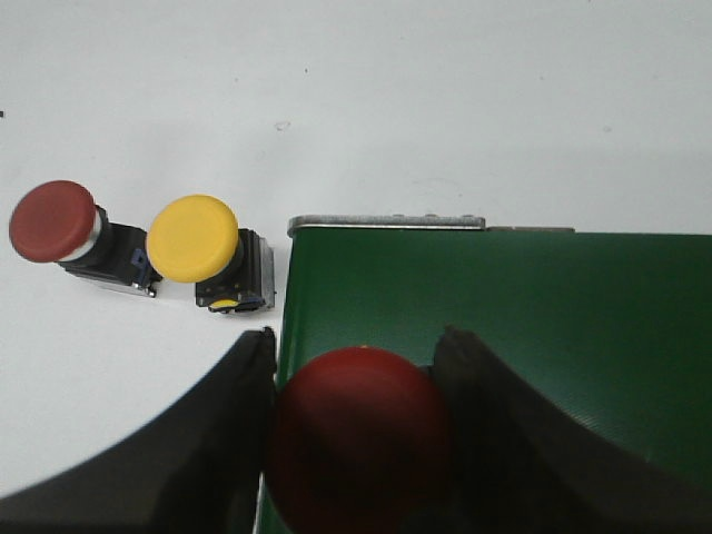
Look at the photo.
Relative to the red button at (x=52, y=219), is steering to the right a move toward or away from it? Away from
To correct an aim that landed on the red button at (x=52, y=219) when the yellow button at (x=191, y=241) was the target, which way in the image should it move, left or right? Right
